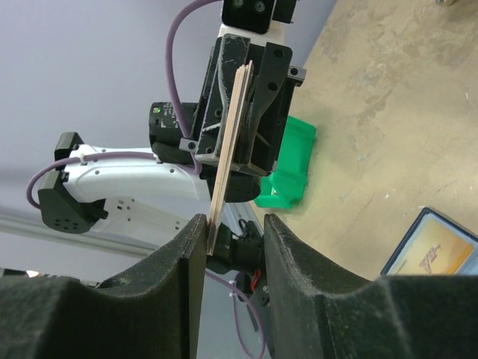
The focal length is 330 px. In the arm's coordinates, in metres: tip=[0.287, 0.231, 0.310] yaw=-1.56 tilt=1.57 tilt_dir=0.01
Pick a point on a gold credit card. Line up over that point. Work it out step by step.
Gold credit card: pixel (438, 252)
Where the gripper would land: right of the picture
Offset right in the picture ≈ -0.062 m
Offset up in the picture ≈ 0.079 m
Picture right, in the arm's axes = (cos(yaw), sin(yaw)) = (cos(-1.56), sin(-1.56)) = (0.011, -1.000)
Picture up, in the arm's axes = (-sin(yaw), cos(yaw)) = (1.000, 0.011)
Move = offset right × picture right + offset up × picture up = -0.062 × (0.011, -1.000) + 0.079 × (1.000, 0.011) = (0.078, 0.063) m
Goal = tip + move = (0.287, 0.231) + (0.078, 0.063) = (0.365, 0.294) m
Distance to move = √(0.078² + 0.063²) = 0.100 m
Lined up before the move (within 0.02 m)? 0.100 ≥ 0.02, so no
